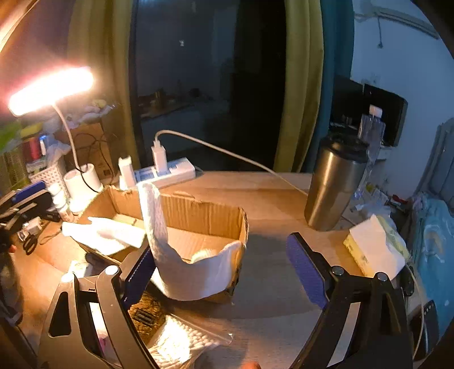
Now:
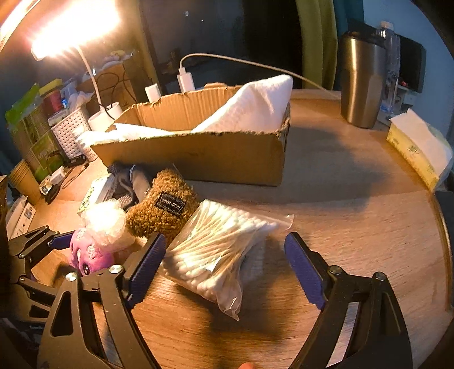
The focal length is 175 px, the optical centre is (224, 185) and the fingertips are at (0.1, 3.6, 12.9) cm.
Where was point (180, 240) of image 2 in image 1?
[152, 343]
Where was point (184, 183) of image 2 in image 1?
[153, 301]
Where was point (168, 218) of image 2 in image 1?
[143, 328]
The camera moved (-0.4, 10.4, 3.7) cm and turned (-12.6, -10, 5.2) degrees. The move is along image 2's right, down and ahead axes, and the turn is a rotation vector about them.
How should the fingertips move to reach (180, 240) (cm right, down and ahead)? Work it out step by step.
Same point in image 1: (152, 343)
Lens distortion: too large to triangulate
Depth ≈ 12.0 cm
Right of the camera ≈ -3.2 cm
Down from the camera ≈ 4.0 cm
Offset = (right, down, depth) - fingertips = (-3.2, 4.0, 12.0) - (0.1, 3.6, 12.9) = (-3.3, 0.4, -0.9) cm
Between the fingers? maybe
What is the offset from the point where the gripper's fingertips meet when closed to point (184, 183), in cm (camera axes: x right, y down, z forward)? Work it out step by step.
Same point in image 1: (153, 301)
Lens distortion: too large to triangulate
Depth ≈ 16.4 cm
Right of the camera = (x - centre x) · depth / focal length = (184 - 224) · 16.4 / 175 = -3.7 cm
Down from the camera = (y - centre y) · depth / focal length = (183 - 185) · 16.4 / 175 = -0.2 cm
Offset = (right, down, depth) - fingertips = (-3.7, -0.2, 16.4) - (0.1, 3.6, 12.9) = (-3.8, -3.8, 3.5) cm
Between the fingers? no
